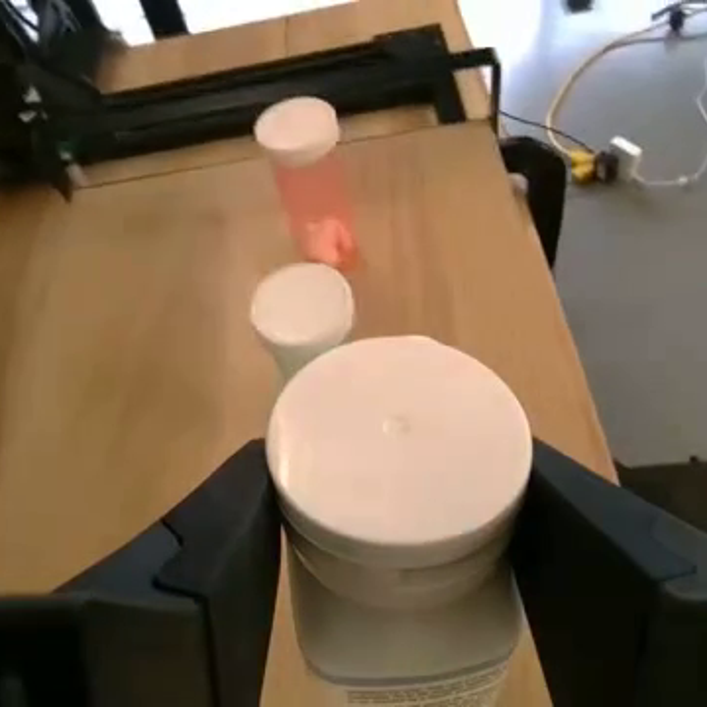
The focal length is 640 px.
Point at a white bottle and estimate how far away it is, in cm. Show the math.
Location: (401, 444)
Edge pixels: (287, 521), (511, 521)
Apparent size = 511 - 287 = 224 px
True size ≈ 3.0 cm
Distance from the camera = focal length * true size / apparent size = 640 * 3.0 / 224 = 8.6 cm
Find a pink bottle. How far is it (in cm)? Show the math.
Location: (295, 126)
Edge pixels: (277, 189), (343, 179)
Apparent size = sqrt((343 - 277)^2 + (189 - 179)^2) = 67 px
True size ≈ 2.3 cm
Distance from the camera = focal length * true size / apparent size = 640 * 2.3 / 67 = 22.0 cm
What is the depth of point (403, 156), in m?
0.28
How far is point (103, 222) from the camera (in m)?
0.29
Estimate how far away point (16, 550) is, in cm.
36.8
